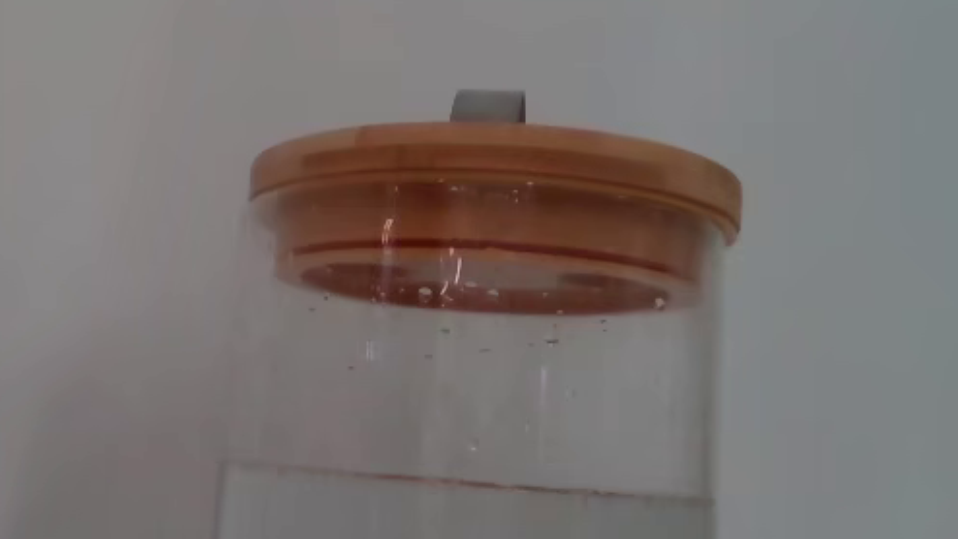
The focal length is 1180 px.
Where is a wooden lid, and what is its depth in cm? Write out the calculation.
Location: (540, 156)
Opposite edges: (272, 149), (739, 194)
Apparent span = sqrt((739 - 272)^2 + (194 - 149)^2) = 469 px
Actual span: about 12.7 cm
Depth = focal length * actual span / apparent span = 1180 * 12.7 / 469 = 32.0 cm
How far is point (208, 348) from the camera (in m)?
0.436
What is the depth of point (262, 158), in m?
0.334
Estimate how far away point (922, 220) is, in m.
0.505
